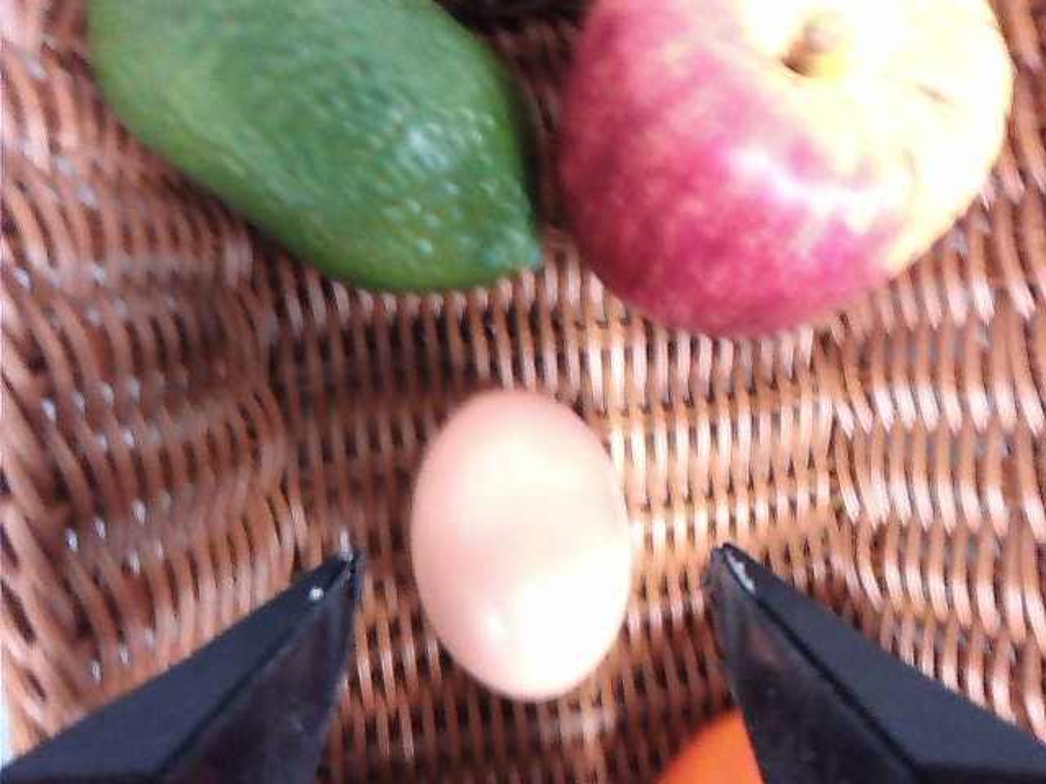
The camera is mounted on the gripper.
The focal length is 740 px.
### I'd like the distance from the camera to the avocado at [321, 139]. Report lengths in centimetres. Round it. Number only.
11

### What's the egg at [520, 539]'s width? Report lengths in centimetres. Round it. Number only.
4

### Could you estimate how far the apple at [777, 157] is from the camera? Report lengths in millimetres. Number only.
101

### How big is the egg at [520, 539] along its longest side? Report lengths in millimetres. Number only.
59

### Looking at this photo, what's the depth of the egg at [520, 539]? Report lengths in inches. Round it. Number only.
5

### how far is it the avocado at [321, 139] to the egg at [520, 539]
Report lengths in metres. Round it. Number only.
0.07

